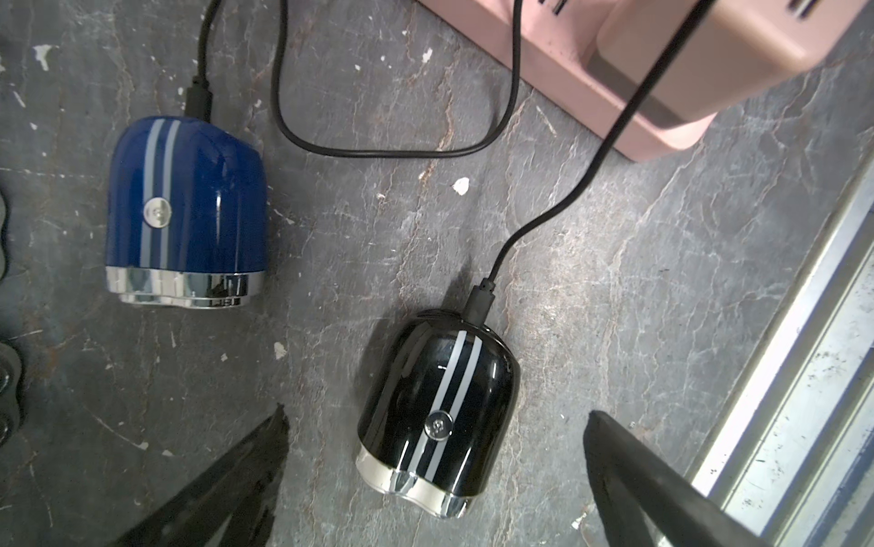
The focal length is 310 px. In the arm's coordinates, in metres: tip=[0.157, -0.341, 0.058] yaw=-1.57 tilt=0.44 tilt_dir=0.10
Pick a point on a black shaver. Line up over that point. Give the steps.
Black shaver: at (437, 420)
Where the gripper would land: (437, 409)
Offset right in the picture ≈ 0.000 m
Offset up in the picture ≈ -0.004 m
Picture right, in the arm's axes = (cos(yaw), sin(yaw)) = (cos(-1.57), sin(-1.57)) = (0.001, -1.000)
Picture up, in the arm's axes = (-sin(yaw), cos(yaw)) = (1.000, 0.001)
Move = offset right × picture right + offset up × picture up = 0.000 × (0.001, -1.000) + (-0.004) × (1.000, 0.001) = (-0.004, 0.000) m
New position = tip + move = (0.157, -0.341) + (-0.004, 0.000) = (0.153, -0.341) m
Distance to move = √((-0.004)² + 0.000²) = 0.004 m
Lined up before moving (within 0.02 m)? 0.004 < 0.02, so yes
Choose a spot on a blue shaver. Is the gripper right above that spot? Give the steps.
Blue shaver: at (185, 208)
Where the gripper would land: (437, 409)
Offset right in the picture ≈ -0.091 m
Offset up in the picture ≈ 0.068 m
Picture right, in the arm's axes = (cos(yaw), sin(yaw)) = (cos(-1.57), sin(-1.57)) = (0.001, -1.000)
Picture up, in the arm's axes = (-sin(yaw), cos(yaw)) = (1.000, 0.001)
Move = offset right × picture right + offset up × picture up = -0.091 × (0.001, -1.000) + 0.068 × (1.000, 0.001) = (0.068, 0.091) m
New position = tip + move = (0.157, -0.341) + (0.068, 0.091) = (0.225, -0.250) m
Distance to move = √(0.068² + 0.091²) = 0.114 m
Lined up (within 0.02 m)? 0.114 ≥ 0.02, so no
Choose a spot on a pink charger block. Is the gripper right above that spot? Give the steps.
Pink charger block: at (709, 42)
Where the gripper would land: (437, 409)
Offset right in the picture ≈ 0.065 m
Offset up in the picture ≈ 0.098 m
Picture right, in the arm's axes = (cos(yaw), sin(yaw)) = (cos(-1.57), sin(-1.57)) = (0.001, -1.000)
Picture up, in the arm's axes = (-sin(yaw), cos(yaw)) = (1.000, 0.001)
Move = offset right × picture right + offset up × picture up = 0.065 × (0.001, -1.000) + 0.098 × (1.000, 0.001) = (0.098, -0.065) m
New position = tip + move = (0.157, -0.341) + (0.098, -0.065) = (0.255, -0.406) m
Distance to move = √(0.098² + (-0.065)²) = 0.118 m
Lined up (within 0.02 m)? 0.118 ≥ 0.02, so no
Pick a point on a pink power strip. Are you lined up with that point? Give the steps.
Pink power strip: at (591, 90)
Where the gripper would land: (437, 409)
Offset right in the picture ≈ 0.055 m
Offset up in the picture ≈ 0.107 m
Picture right, in the arm's axes = (cos(yaw), sin(yaw)) = (cos(-1.57), sin(-1.57)) = (0.001, -1.000)
Picture up, in the arm's axes = (-sin(yaw), cos(yaw)) = (1.000, 0.001)
Move = offset right × picture right + offset up × picture up = 0.055 × (0.001, -1.000) + 0.107 × (1.000, 0.001) = (0.107, -0.055) m
New position = tip + move = (0.157, -0.341) + (0.107, -0.055) = (0.264, -0.396) m
Distance to move = √(0.107² + (-0.055)²) = 0.120 m
Lined up (within 0.02 m)? 0.120 ≥ 0.02, so no
